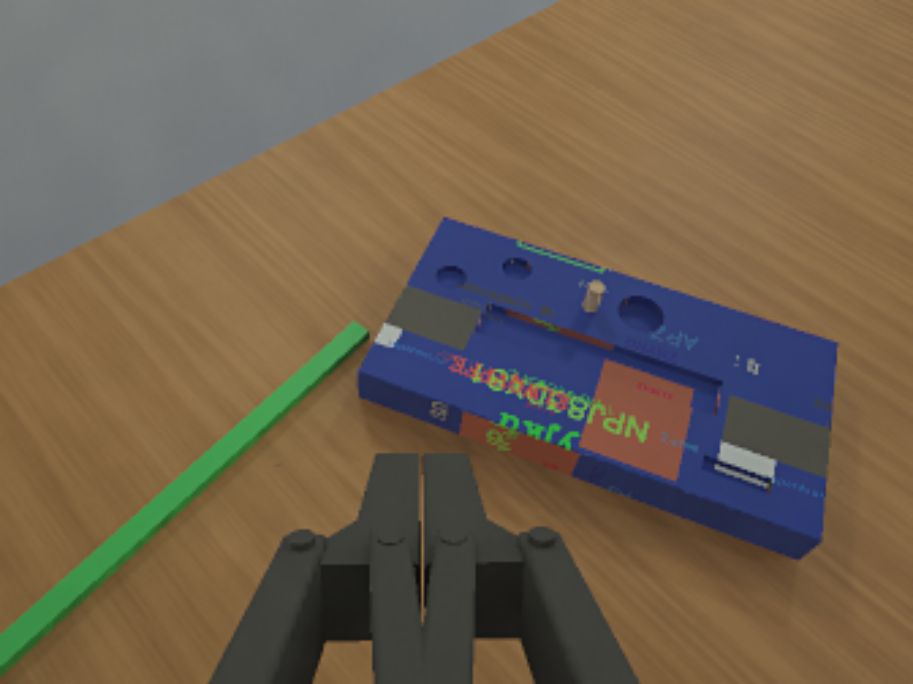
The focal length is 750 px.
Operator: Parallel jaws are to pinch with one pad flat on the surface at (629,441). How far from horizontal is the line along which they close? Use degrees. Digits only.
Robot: 90
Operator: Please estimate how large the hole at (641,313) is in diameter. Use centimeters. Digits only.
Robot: 2
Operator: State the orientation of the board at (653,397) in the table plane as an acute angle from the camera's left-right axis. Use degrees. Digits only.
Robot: 20
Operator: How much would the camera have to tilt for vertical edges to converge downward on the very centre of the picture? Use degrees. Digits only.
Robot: 37
